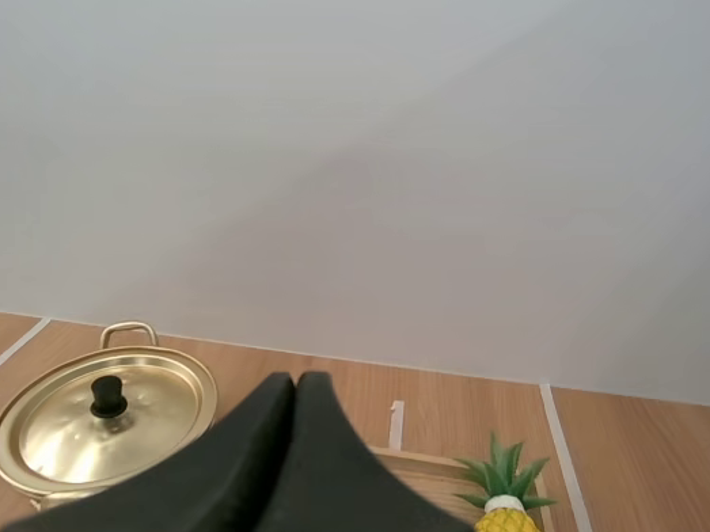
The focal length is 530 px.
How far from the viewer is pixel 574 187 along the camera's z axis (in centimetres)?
50.0

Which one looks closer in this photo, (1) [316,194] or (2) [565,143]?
(2) [565,143]

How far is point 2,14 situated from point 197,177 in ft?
0.768

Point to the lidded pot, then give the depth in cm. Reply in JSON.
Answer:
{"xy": [103, 417], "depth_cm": 42.5}

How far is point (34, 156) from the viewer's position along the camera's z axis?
565 mm

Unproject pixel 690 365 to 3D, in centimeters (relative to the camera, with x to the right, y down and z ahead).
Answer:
(36.6, 10.9, 57.3)

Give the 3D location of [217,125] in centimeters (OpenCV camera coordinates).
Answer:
(-13.6, -14.0, 52.0)

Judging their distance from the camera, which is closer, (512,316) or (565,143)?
(565,143)

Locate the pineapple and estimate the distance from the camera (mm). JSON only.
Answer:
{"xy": [511, 524], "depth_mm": 371}

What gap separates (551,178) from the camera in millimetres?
499

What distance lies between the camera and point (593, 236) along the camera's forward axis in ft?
1.706

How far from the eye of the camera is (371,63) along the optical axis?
0.472m

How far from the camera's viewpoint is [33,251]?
628mm

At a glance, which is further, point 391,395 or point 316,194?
point 391,395

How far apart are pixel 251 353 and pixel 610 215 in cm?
42.1

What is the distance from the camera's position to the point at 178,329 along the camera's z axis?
0.651m

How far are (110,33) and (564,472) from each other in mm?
596

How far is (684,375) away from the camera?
0.580 meters

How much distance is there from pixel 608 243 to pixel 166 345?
19.99 inches
